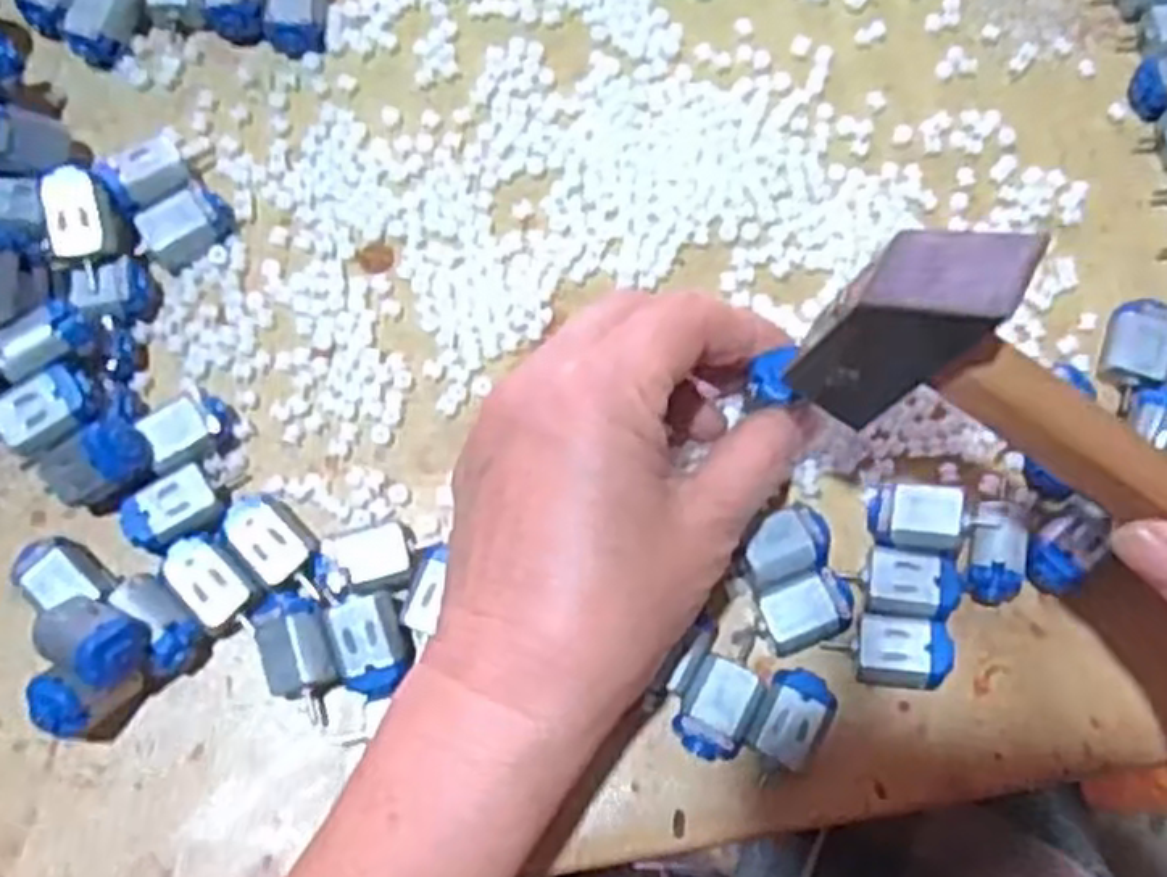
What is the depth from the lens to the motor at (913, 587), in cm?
33.7
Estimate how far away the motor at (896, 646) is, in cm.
33.1
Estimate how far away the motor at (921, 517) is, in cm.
34.0
